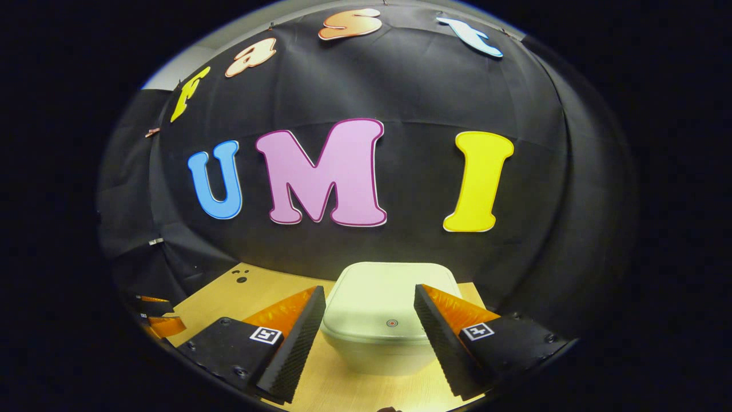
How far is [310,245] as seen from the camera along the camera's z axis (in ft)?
1.796

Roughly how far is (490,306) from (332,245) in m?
0.734

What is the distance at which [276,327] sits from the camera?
0.074m

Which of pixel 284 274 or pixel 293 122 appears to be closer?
pixel 293 122

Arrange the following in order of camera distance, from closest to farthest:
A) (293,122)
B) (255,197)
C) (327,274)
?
(293,122) < (255,197) < (327,274)

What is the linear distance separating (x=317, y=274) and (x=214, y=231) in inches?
20.24

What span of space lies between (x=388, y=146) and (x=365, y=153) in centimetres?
5.3

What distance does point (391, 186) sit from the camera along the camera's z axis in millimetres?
413

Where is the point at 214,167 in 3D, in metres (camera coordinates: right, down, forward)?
(-0.506, -0.168, 0.433)

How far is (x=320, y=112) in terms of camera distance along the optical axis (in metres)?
0.360

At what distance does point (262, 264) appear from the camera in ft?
2.246

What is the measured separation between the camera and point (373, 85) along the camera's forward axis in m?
0.320

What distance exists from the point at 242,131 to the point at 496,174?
2.244ft

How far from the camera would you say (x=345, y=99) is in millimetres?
342

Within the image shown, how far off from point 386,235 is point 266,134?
0.444 m

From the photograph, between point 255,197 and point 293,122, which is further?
point 255,197

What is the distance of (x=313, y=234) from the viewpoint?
51.6cm

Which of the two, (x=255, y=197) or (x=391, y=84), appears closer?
(x=391, y=84)

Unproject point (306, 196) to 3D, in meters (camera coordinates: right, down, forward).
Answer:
(-0.154, -0.046, 0.453)

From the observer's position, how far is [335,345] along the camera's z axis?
184mm

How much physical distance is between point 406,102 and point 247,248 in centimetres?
78.6

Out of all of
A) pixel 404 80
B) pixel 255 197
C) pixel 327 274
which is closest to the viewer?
pixel 404 80

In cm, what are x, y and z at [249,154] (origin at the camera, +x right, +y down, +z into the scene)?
(-32.9, -18.4, 41.7)
